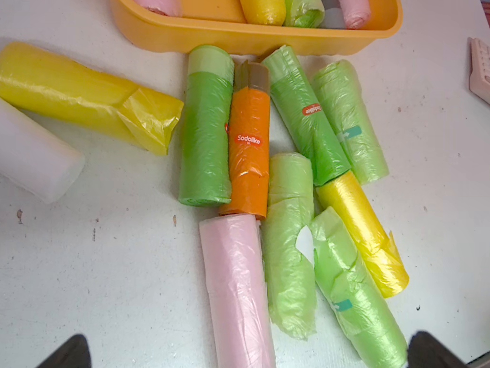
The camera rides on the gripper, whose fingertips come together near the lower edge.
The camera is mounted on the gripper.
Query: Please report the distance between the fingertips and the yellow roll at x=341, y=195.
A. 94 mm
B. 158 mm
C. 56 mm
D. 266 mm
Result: D
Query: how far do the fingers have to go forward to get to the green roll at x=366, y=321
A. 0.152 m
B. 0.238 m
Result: A
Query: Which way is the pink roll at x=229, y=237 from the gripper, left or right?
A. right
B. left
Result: B
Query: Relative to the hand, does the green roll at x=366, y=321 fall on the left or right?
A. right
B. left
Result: A
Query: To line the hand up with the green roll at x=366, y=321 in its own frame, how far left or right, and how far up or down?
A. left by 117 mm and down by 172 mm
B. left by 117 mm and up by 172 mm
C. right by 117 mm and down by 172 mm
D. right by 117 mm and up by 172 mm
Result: C
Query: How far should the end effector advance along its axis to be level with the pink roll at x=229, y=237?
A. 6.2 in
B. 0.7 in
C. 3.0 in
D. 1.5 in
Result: A
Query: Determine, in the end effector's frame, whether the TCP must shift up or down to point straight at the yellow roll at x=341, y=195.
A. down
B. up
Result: A
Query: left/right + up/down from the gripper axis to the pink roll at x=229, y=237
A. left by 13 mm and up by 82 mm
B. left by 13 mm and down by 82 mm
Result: B
